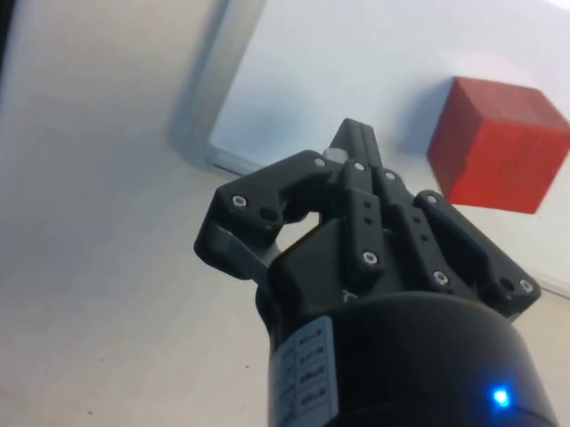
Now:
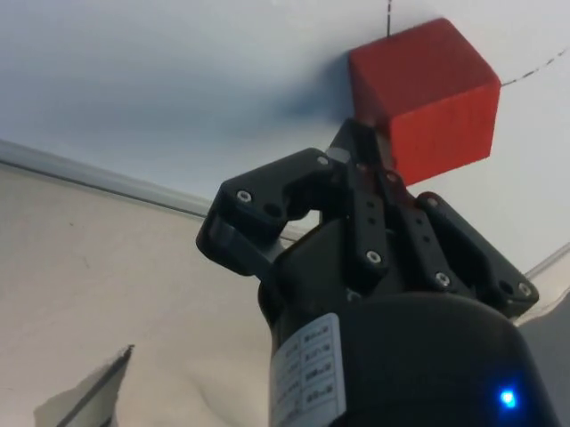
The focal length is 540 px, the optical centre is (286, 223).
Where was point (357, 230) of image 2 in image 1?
moved
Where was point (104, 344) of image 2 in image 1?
hidden
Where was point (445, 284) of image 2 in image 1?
moved
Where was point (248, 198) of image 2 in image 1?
moved
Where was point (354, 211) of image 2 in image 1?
moved
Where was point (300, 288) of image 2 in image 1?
moved
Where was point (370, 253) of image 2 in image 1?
moved
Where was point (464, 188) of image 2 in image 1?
out of view
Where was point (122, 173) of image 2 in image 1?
hidden
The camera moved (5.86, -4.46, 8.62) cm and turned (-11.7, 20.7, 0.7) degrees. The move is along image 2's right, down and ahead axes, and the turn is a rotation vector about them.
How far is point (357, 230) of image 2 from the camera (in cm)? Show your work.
In image 1: it moved, so can't triangulate
Depth by eye ≈ 15.1 cm
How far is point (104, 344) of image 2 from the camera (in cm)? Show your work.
In image 1: hidden, so can't triangulate
Depth by eye ≈ 40.5 cm
